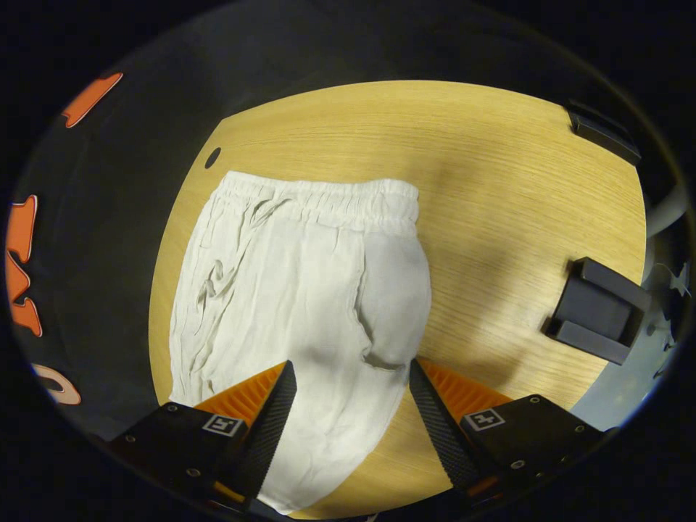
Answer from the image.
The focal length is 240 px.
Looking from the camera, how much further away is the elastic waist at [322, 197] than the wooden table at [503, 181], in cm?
about 6.8cm

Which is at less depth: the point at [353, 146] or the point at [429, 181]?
the point at [429, 181]

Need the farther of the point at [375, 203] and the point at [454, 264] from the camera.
the point at [375, 203]

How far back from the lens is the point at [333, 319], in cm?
about 16.4cm

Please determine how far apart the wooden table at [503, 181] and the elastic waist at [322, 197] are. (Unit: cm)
about 14.9cm

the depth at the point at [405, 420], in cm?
about 12.8cm

